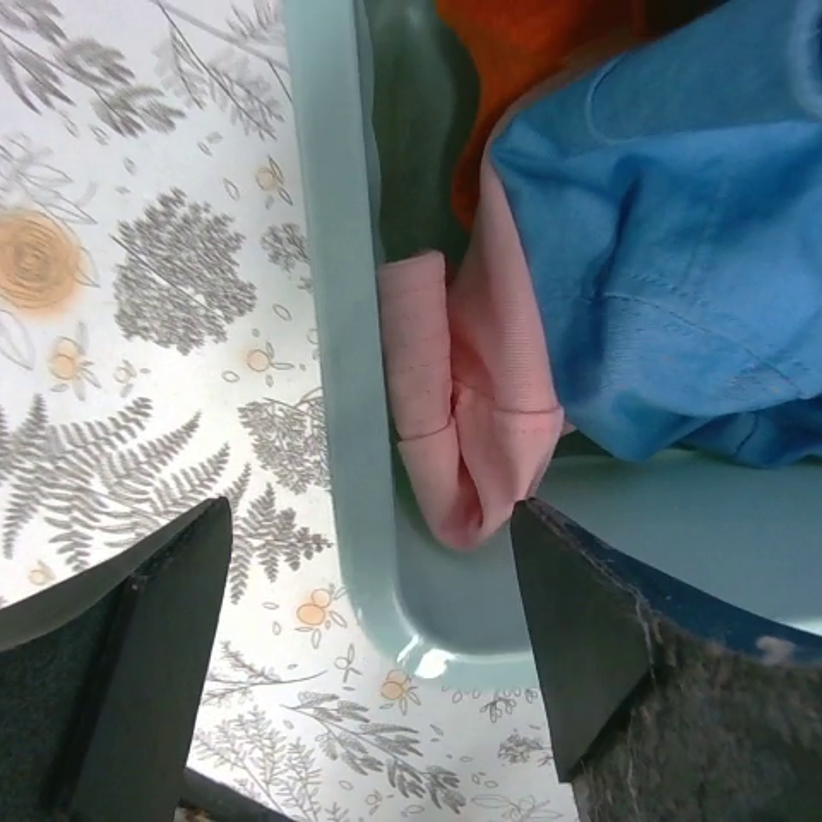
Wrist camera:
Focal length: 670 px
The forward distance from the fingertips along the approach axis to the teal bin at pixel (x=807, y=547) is 0.5 inches.
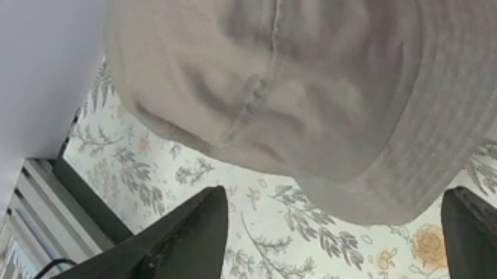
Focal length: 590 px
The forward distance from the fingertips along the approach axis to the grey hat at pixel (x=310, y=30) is 4.6 inches.
